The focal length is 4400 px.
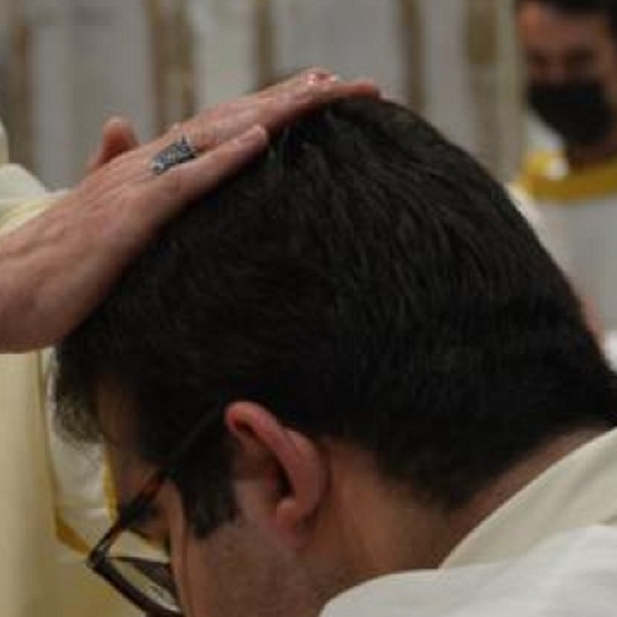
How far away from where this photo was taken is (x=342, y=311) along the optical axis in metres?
2.58

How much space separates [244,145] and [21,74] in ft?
18.7

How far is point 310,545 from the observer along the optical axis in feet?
8.52

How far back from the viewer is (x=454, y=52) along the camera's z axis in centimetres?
880

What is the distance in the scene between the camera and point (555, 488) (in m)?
2.43

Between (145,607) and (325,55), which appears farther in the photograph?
(325,55)

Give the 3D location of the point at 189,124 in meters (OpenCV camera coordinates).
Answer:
(-0.08, -0.12, 2.97)

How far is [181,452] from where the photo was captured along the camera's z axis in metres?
2.65

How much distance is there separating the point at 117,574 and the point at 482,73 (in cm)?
592

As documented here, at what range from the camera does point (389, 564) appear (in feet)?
8.35

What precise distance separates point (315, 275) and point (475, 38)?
20.4ft

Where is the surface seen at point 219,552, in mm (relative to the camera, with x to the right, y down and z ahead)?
(-54, 147, 2656)

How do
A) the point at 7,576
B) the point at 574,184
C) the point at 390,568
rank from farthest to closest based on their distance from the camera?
the point at 574,184, the point at 7,576, the point at 390,568

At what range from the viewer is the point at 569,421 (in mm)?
2581

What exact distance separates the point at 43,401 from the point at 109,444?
845 millimetres

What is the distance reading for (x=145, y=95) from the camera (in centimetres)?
853

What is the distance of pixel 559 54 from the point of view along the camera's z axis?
833 cm

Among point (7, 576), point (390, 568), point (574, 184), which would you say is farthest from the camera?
point (574, 184)

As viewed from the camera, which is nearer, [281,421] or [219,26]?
[281,421]

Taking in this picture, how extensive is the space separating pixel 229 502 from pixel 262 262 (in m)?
0.15

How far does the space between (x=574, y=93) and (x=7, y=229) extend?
4.91 m

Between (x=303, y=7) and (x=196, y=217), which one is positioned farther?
(x=303, y=7)

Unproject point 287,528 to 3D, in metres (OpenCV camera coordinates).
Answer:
(-0.01, 0.13, 2.59)
